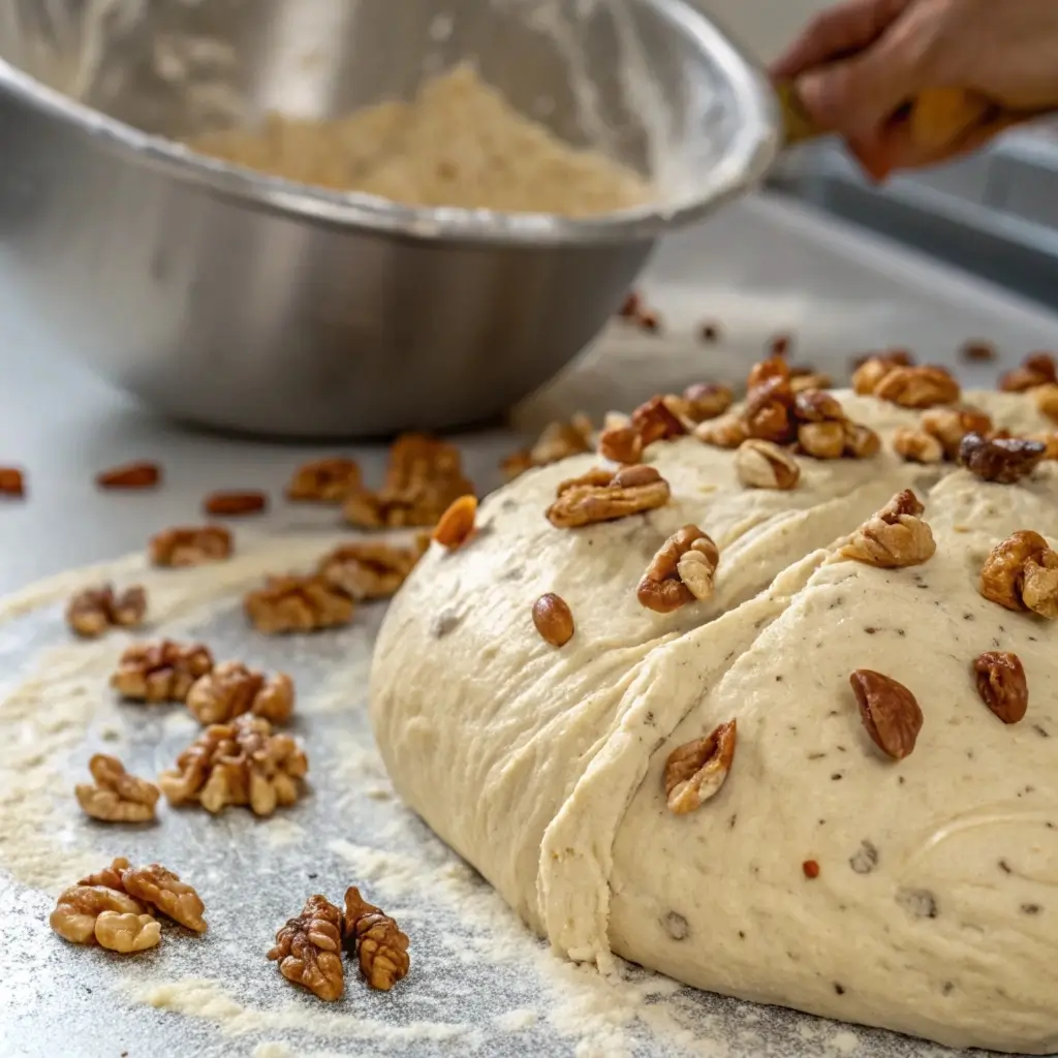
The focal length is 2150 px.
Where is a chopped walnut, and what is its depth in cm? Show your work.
Location: (237, 768)
Opposite edges: (158, 780), (307, 758)
Size in the image = sqrt((307 - 158)^2 + (780 - 758)^2) = 151 px
True size: about 3.2 cm
Depth = focal length * true size / size in the image = 2150 * 3.2 / 151 = 45.6 cm
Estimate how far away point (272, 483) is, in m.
0.579
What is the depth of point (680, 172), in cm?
62.6
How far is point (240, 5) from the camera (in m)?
0.635
